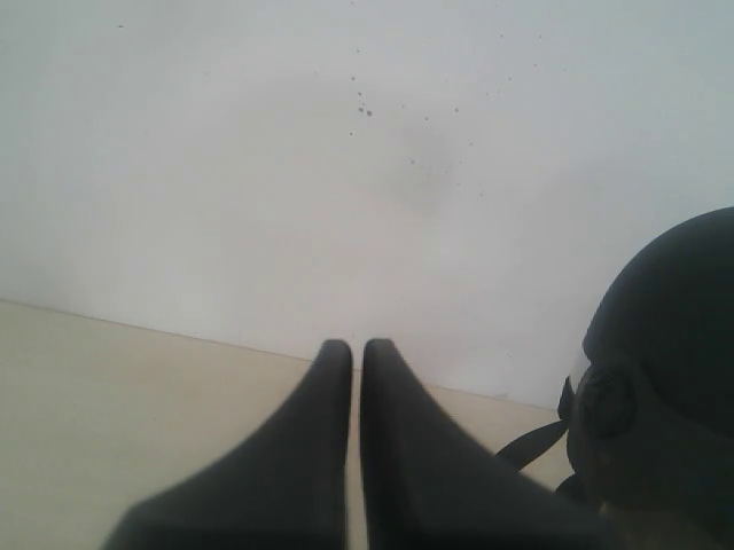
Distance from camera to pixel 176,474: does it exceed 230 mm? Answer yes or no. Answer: Yes
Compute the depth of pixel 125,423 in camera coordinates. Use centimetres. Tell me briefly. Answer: Pixel 125,423 has a depth from the camera of 53 cm.
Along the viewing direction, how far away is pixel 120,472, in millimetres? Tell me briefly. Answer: The camera is separated from pixel 120,472 by 478 mm.
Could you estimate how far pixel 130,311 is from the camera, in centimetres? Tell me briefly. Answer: Looking through the camera, pixel 130,311 is about 67 cm away.
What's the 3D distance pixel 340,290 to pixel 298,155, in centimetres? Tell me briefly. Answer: A string stretched from pixel 340,290 to pixel 298,155 would measure 17 cm.
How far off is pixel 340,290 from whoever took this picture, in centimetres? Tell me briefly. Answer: Pixel 340,290 has a depth from the camera of 68 cm.
